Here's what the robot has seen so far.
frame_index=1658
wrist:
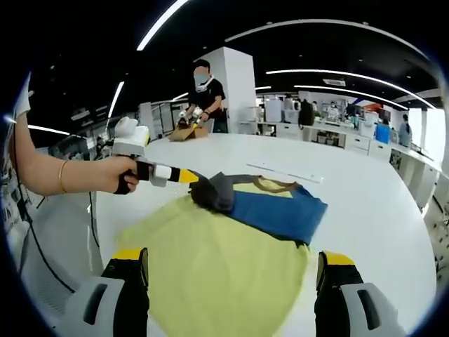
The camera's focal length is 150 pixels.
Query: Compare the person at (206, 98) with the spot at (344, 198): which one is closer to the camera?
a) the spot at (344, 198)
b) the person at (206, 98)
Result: a) the spot at (344, 198)
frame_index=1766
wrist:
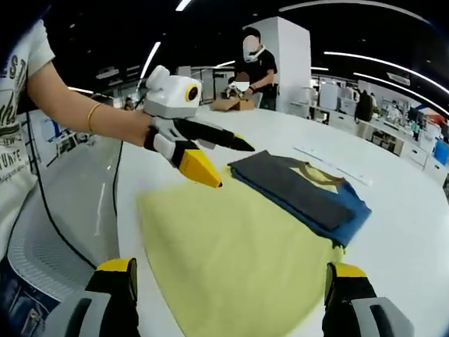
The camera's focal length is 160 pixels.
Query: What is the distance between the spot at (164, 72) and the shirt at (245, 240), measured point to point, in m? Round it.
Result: 0.3 m
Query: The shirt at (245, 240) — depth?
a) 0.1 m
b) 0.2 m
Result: b) 0.2 m
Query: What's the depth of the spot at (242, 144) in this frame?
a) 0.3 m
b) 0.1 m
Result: a) 0.3 m
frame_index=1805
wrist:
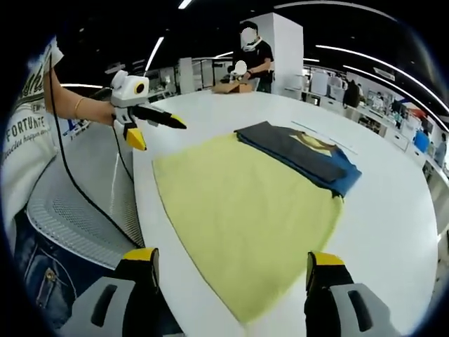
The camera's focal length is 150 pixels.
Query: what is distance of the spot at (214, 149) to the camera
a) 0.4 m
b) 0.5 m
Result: a) 0.4 m
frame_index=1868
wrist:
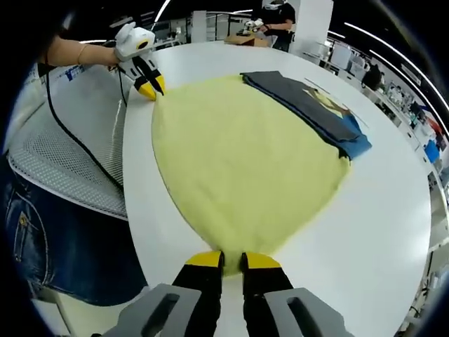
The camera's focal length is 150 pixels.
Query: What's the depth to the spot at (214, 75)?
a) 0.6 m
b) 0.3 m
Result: b) 0.3 m
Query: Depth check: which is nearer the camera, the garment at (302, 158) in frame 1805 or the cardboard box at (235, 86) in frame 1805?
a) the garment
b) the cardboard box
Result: a) the garment
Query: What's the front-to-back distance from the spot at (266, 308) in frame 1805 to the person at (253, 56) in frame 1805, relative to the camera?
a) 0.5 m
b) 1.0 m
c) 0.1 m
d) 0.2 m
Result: b) 1.0 m
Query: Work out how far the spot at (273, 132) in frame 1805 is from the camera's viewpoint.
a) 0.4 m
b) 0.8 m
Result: a) 0.4 m
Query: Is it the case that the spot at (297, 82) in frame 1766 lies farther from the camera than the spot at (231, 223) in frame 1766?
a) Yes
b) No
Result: a) Yes
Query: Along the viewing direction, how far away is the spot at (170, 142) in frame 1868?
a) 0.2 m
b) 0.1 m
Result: a) 0.2 m
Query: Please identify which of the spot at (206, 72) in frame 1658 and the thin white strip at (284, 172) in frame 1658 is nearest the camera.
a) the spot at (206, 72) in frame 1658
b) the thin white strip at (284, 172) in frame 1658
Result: b) the thin white strip at (284, 172) in frame 1658
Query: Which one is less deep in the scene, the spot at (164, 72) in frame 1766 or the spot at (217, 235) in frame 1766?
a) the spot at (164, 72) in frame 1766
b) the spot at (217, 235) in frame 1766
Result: a) the spot at (164, 72) in frame 1766
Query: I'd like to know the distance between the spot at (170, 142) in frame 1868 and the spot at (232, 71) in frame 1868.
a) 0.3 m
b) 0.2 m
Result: a) 0.3 m
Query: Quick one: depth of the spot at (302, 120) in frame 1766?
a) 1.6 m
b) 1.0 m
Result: b) 1.0 m
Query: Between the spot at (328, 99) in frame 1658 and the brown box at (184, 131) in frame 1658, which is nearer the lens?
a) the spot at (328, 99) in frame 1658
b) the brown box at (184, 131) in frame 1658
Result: b) the brown box at (184, 131) in frame 1658
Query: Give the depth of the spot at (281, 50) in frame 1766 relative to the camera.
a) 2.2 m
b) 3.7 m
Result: a) 2.2 m
